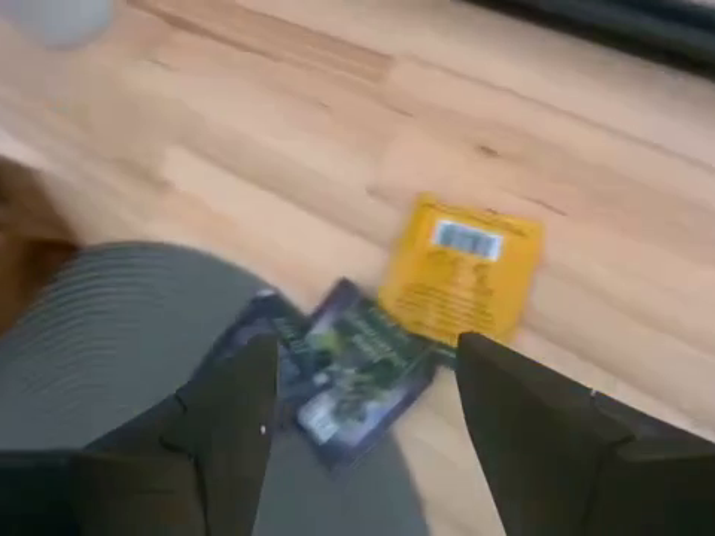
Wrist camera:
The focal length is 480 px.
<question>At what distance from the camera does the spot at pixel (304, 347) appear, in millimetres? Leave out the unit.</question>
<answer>234</answer>
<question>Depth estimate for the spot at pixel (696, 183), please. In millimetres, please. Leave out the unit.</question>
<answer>217</answer>
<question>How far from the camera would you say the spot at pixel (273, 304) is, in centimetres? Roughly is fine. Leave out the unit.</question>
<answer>25</answer>
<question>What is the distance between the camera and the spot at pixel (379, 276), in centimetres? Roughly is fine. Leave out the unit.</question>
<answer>25</answer>
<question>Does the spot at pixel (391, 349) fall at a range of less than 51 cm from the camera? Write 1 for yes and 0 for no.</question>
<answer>1</answer>
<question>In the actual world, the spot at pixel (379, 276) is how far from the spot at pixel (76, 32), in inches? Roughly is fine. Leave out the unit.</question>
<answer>10</answer>
